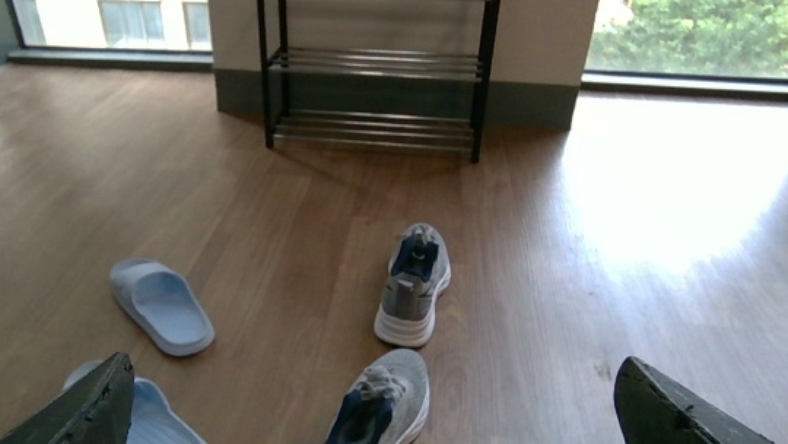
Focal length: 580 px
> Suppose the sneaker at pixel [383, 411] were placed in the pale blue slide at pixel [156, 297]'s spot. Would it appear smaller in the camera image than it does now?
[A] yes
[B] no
[A]
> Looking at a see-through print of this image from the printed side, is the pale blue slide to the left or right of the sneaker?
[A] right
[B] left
[B]
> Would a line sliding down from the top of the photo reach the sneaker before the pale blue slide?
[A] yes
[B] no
[B]
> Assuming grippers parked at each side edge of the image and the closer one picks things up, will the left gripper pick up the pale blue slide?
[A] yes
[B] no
[A]
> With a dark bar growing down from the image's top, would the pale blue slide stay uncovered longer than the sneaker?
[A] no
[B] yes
[A]
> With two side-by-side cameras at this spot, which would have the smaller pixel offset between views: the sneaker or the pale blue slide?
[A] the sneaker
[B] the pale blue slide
[B]
